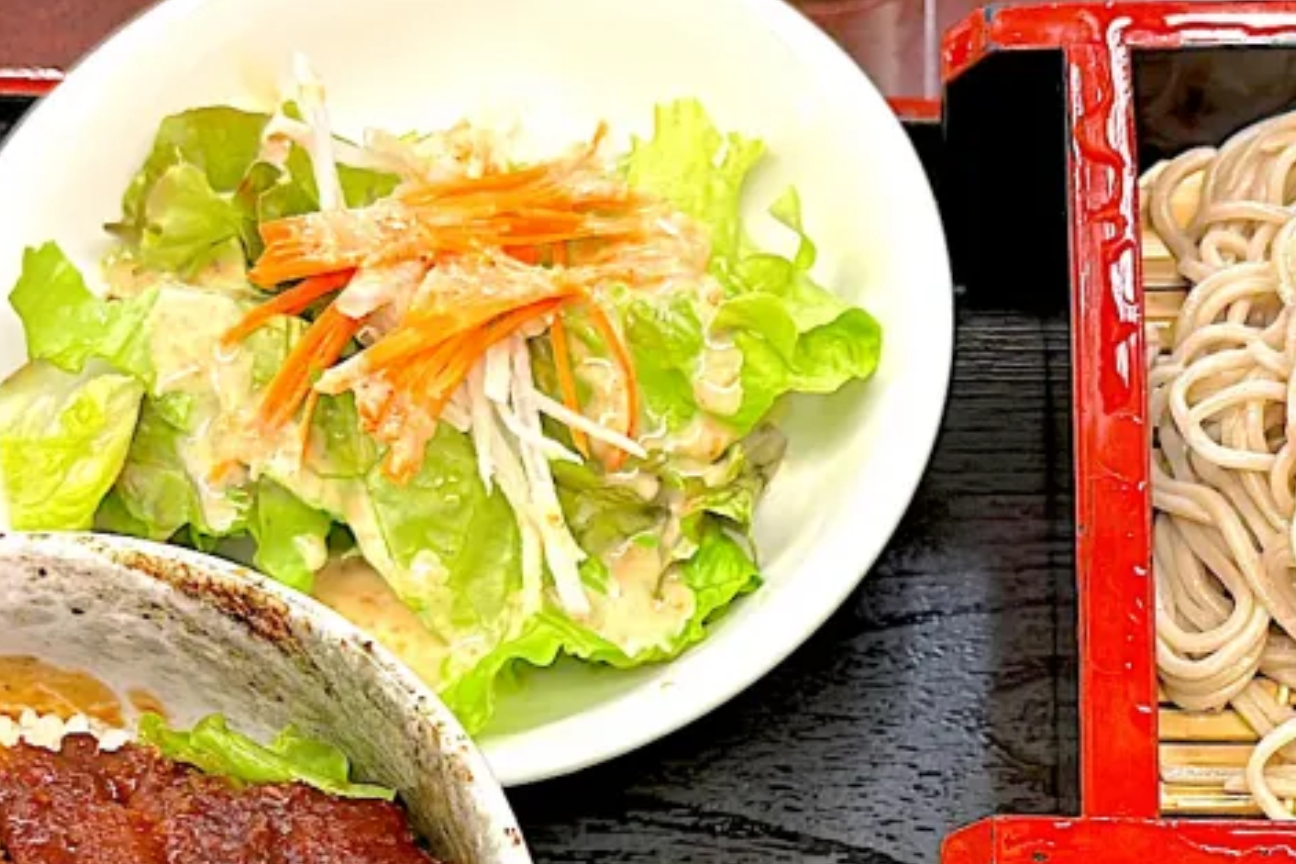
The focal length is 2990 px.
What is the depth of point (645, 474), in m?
0.522
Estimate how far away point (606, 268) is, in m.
0.531
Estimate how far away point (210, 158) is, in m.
0.547
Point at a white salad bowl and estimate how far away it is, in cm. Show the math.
Location: (546, 86)
Opposite edges: (59, 86), (942, 359)
Apparent span = √((942 − 59)² + (359 − 86)²) = 924 px
Physical span ≈ 17.1 cm
Distance from the camera = focal length × physical span / apparent span = 2990 × 17.1 / 924 = 55.3 cm
